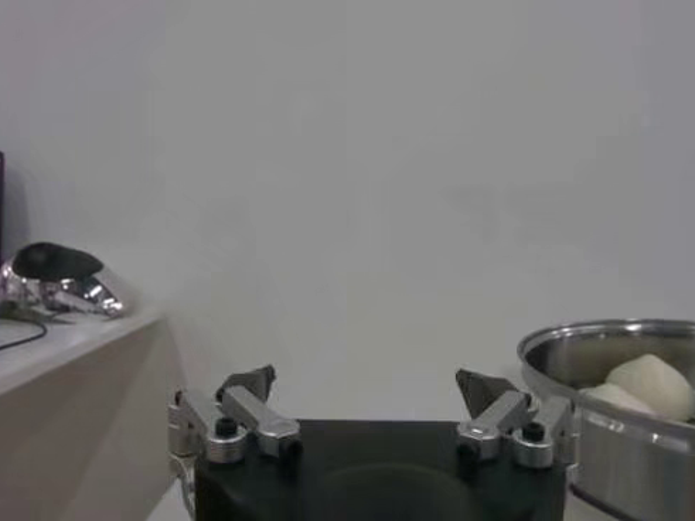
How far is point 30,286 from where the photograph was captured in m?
0.677

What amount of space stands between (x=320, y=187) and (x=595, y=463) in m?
0.528

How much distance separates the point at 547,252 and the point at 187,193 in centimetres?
56.1

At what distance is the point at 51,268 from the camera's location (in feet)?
2.248

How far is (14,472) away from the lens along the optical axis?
82.4 centimetres

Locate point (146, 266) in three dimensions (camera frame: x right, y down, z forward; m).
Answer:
(-0.329, 0.011, 0.762)

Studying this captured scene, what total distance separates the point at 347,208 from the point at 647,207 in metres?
0.434

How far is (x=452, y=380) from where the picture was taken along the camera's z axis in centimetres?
72.2

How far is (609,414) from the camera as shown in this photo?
0.282 metres

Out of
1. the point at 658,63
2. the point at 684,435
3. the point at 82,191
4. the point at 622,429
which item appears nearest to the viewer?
the point at 684,435

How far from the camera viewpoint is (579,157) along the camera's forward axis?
0.668 m

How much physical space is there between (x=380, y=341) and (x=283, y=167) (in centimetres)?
30.8

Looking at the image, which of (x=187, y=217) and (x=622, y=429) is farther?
(x=187, y=217)

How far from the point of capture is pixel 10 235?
0.788m

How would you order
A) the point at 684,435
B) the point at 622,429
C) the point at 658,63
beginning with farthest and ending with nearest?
the point at 658,63, the point at 622,429, the point at 684,435

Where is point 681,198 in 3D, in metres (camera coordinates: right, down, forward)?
(0.475, -0.087, 0.655)

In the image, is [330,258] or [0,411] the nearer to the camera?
[330,258]

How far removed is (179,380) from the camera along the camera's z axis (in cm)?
77.6

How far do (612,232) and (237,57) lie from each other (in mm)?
617

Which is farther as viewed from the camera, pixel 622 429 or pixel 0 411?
pixel 0 411

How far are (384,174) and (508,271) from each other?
236 mm

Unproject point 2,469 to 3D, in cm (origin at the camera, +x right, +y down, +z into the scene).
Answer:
(-62.1, 37.5, 82.9)

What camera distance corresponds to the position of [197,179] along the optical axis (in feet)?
2.418
